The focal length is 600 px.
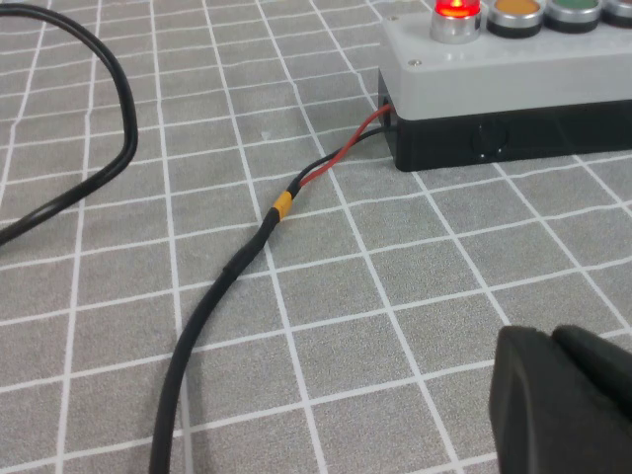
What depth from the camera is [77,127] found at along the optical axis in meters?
0.420

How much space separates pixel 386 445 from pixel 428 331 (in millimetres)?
60

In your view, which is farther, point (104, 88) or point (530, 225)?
point (104, 88)

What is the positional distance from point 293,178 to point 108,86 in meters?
0.194

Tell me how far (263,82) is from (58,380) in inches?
10.81

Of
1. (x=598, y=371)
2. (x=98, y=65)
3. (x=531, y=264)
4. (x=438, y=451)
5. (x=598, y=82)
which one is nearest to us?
(x=598, y=371)

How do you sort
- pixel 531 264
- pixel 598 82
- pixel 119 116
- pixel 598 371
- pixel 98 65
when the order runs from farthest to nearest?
pixel 98 65 > pixel 119 116 > pixel 598 82 > pixel 531 264 > pixel 598 371

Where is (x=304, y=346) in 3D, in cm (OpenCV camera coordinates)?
(-0.2, 4.6, 27.1)

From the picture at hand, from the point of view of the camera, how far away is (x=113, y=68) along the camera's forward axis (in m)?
0.327

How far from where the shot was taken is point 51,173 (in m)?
0.381

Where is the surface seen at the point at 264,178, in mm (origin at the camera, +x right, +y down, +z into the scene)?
(-28, -40, 365)

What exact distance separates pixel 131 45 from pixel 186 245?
0.271m

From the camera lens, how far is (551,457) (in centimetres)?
7.5

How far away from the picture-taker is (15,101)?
45.4 centimetres

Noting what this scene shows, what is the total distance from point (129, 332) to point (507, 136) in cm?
23.5

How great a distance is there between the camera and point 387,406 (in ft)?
0.806

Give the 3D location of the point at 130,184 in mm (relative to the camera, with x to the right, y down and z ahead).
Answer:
(-110, -37, 368)

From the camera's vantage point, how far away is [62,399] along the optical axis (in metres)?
0.257

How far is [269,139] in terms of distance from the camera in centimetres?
39.6

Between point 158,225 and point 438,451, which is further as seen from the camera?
point 158,225

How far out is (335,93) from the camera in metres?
0.436

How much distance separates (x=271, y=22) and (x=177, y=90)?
0.446ft
